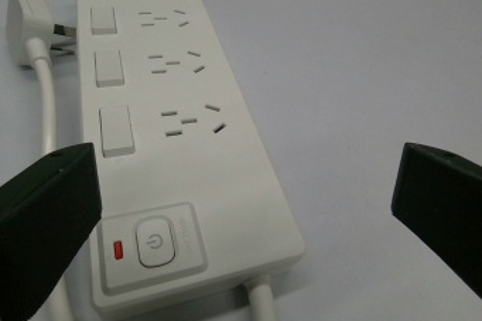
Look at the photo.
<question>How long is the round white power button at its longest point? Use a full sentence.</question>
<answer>The estimate for the length of the round white power button is 1.9 centimeters.</answer>
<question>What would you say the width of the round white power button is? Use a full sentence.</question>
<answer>To fit around the round white power button, the fingers should spread 1.3 centimeters.</answer>
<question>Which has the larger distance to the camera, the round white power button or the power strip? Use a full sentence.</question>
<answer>Checking the round white power button against the power strip, the farther from the camera turns out to be the power strip.</answer>
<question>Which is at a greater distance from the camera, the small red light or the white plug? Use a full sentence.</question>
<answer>Looking at the small red light and the white plug, the one further back is the white plug.</answer>
